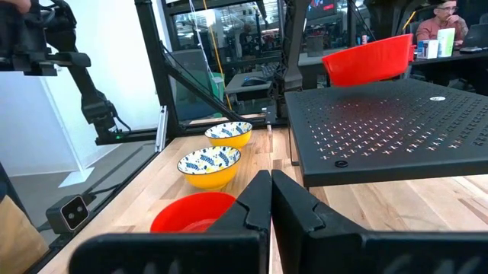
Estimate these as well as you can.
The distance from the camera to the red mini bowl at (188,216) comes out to 37.5 cm.
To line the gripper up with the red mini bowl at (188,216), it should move 10.3 cm to the left and 18.7 cm down.
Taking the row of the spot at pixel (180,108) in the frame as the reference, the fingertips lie below it.
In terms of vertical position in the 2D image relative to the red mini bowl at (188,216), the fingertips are further up.
